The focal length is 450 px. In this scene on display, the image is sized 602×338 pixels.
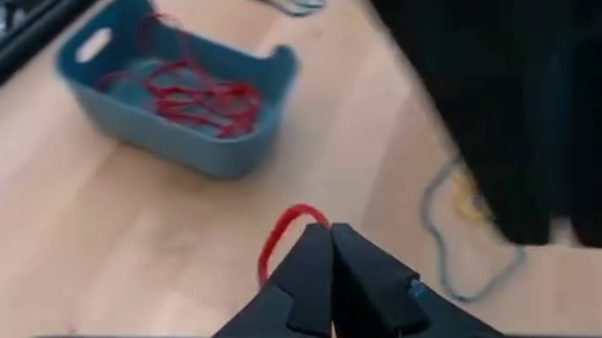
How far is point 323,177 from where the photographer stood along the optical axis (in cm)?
33.8

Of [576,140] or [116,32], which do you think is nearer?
[576,140]

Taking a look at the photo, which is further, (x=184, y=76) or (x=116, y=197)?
(x=184, y=76)

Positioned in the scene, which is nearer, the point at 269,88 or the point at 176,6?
the point at 269,88

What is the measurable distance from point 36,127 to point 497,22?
13.30 inches

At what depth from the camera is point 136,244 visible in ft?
0.949

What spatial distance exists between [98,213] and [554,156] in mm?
281

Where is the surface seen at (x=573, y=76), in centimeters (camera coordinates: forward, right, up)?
(11.6, 6.9, 2.4)

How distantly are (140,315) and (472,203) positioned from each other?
0.247 m

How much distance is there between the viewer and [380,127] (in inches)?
14.67

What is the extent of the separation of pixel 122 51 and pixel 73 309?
0.202m

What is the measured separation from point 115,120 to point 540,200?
0.275 m

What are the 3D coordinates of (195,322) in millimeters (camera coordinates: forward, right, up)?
(267, -64, -93)

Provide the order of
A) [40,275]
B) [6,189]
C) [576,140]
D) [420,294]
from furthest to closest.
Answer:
[6,189] → [40,275] → [576,140] → [420,294]

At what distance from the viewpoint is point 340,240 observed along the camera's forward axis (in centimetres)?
9.4

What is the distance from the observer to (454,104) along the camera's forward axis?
0.105m

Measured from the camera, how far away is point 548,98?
90mm

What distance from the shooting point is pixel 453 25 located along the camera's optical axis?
0.337 feet

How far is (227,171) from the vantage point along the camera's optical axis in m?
0.311

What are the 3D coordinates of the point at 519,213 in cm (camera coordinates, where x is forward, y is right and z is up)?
(9.7, 4.7, -1.0)

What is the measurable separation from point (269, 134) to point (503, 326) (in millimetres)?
197

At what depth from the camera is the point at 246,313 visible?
2.53 inches

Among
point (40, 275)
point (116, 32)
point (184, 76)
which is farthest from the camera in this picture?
point (184, 76)
